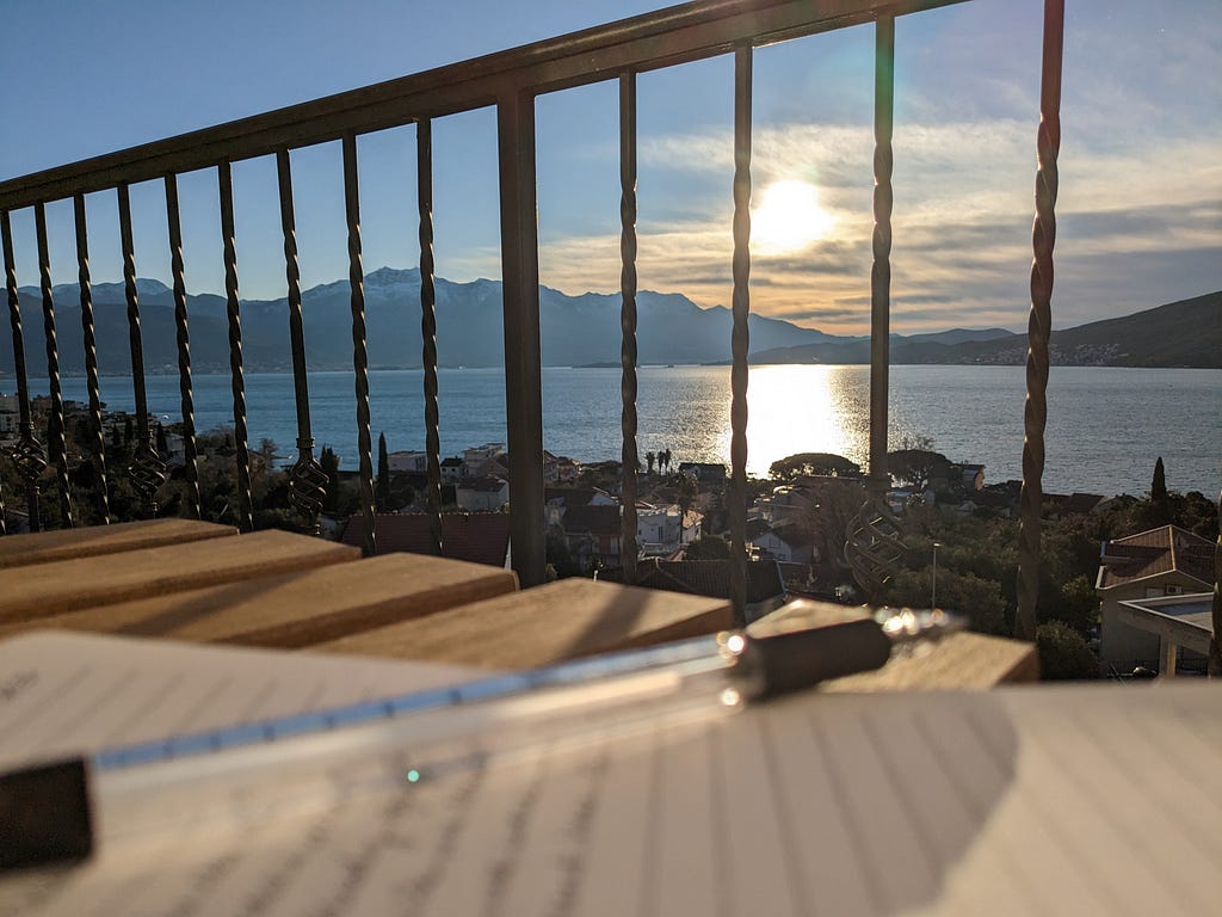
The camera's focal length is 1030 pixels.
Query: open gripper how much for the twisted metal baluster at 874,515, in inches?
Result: approximately 0.5 in
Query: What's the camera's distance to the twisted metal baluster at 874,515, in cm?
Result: approximately 97.8 cm
